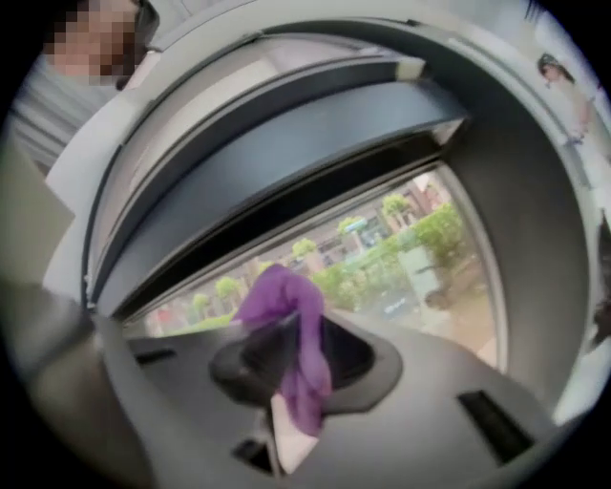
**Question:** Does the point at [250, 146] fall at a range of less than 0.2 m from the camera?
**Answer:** Yes

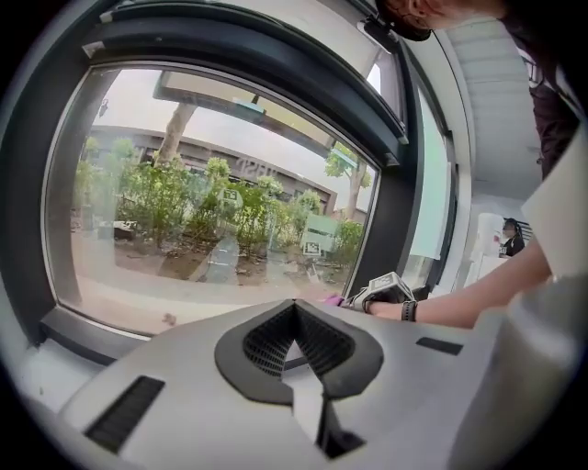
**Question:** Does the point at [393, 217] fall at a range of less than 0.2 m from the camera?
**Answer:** No

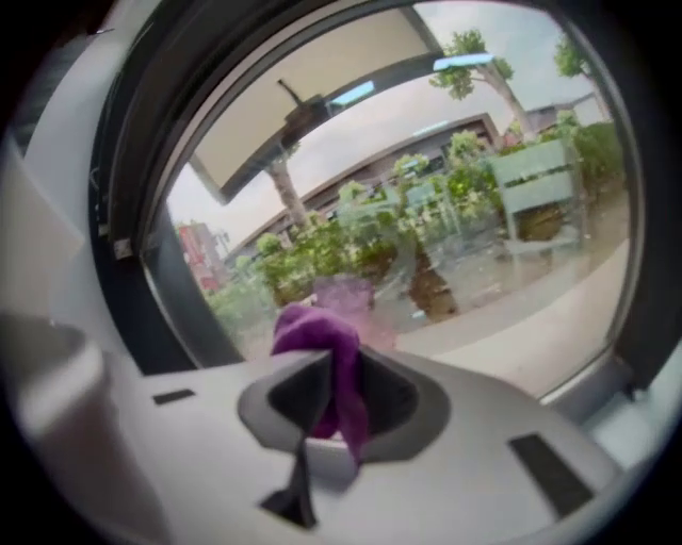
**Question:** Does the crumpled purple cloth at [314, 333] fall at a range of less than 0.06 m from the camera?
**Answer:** No

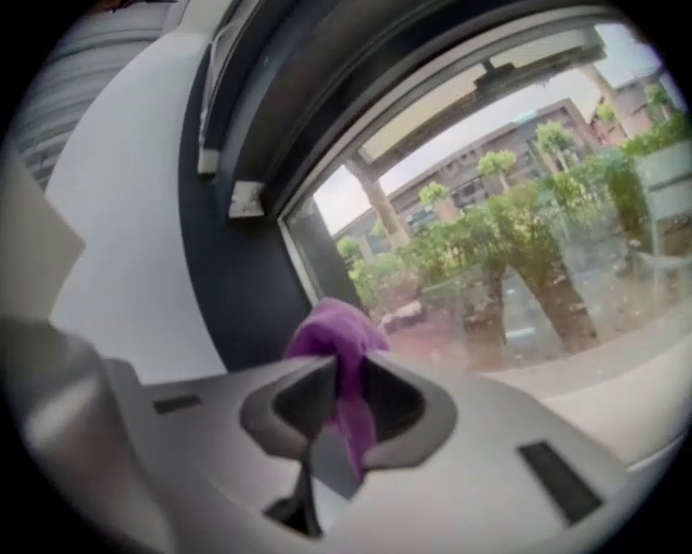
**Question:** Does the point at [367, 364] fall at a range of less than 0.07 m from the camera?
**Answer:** No

